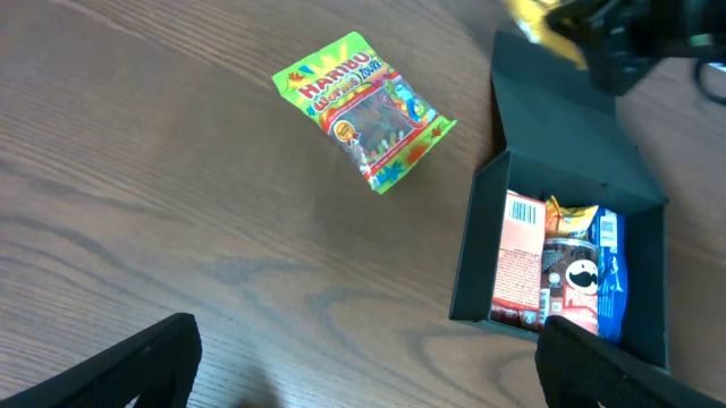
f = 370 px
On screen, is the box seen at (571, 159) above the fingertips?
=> yes
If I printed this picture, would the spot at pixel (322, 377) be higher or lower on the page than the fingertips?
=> lower
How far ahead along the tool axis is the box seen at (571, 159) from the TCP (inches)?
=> 12.6
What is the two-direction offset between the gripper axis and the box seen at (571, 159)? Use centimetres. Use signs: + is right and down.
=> [22.8, 6.2]
